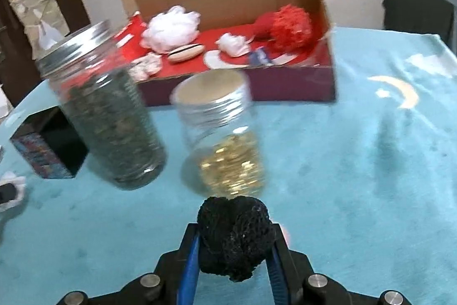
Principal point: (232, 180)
Q1. in camera coordinates (x right, y down, z forward), what is the position of the bright red loofah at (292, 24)? use m.
A1. (0.074, -0.172, 0.269)

Q2. Locate the black pom-pom in 3D relative to the camera. Output x, y, z in m, where the axes are x right, y down, z forward.
A2. (0.002, 0.026, 0.100)

